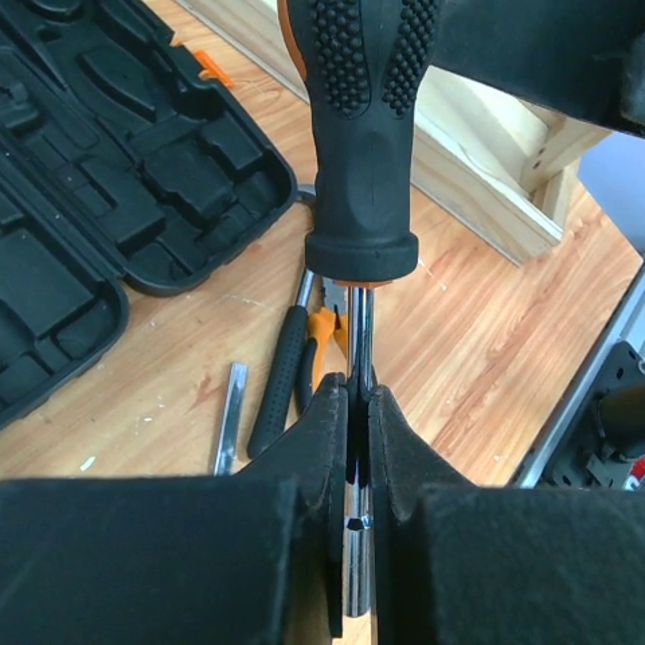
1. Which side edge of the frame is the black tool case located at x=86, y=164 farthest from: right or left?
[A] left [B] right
B
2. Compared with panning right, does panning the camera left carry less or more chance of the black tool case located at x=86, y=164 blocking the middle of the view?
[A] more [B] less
A
